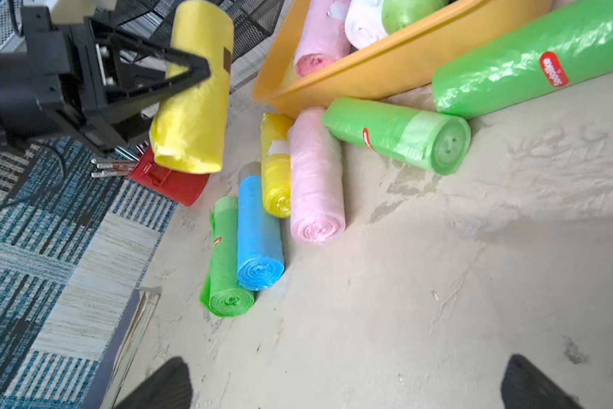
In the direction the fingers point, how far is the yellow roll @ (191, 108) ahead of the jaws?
19.6 centimetres
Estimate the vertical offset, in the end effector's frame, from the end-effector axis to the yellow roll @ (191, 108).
3.0 centimetres up
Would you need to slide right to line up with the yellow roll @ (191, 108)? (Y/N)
N
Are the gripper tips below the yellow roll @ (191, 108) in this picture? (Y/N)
Y
